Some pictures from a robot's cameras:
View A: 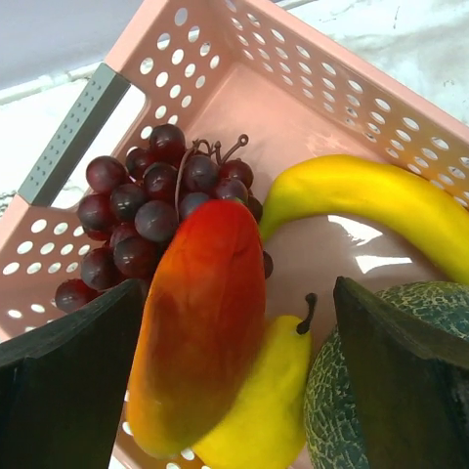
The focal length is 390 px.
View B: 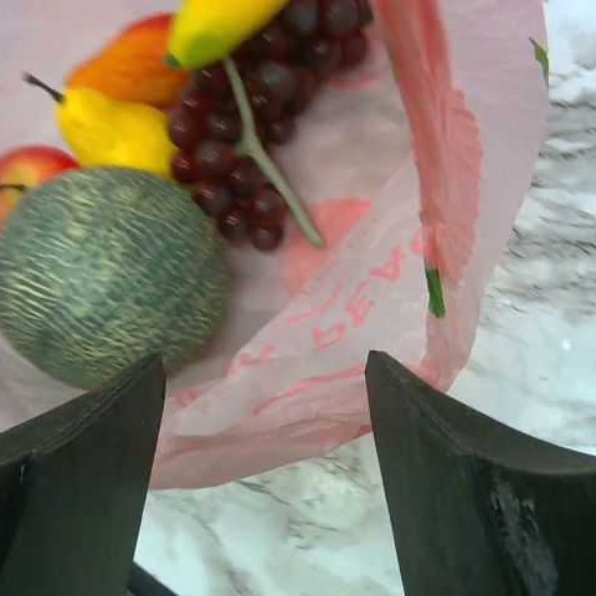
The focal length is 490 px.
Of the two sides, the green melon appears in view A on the right.
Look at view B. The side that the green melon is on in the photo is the left.
